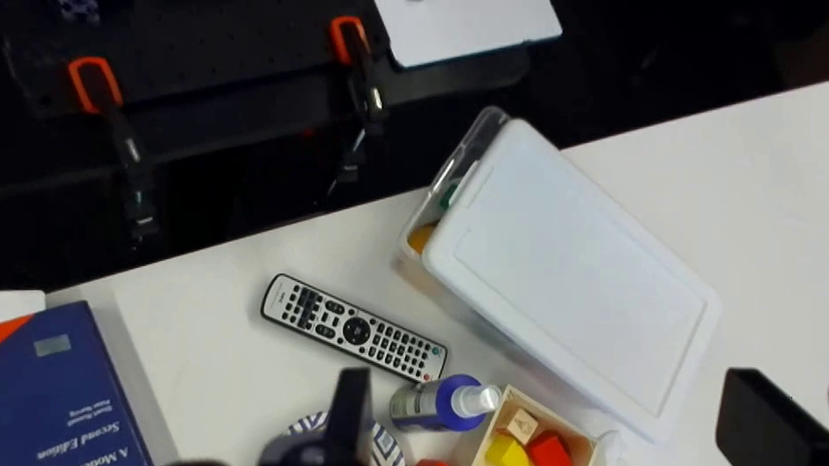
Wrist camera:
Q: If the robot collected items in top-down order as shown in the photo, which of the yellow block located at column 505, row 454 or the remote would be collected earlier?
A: The remote.
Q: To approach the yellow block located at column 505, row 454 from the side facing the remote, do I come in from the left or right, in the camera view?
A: Left.
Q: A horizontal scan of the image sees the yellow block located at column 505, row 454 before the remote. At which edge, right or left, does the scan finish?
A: Left.
